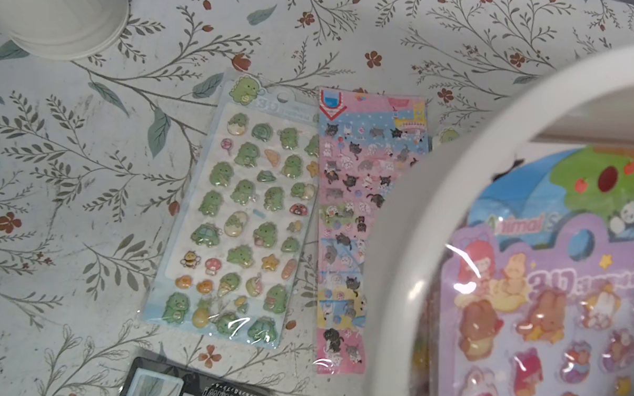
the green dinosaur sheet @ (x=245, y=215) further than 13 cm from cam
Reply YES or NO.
YES
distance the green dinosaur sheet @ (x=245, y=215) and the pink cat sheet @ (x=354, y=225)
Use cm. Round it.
8 cm
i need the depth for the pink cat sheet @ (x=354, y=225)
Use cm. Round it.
28 cm
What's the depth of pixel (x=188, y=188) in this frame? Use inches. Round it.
12 in
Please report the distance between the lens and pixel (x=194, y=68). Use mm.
331 mm
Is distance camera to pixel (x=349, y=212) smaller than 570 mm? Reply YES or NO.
YES
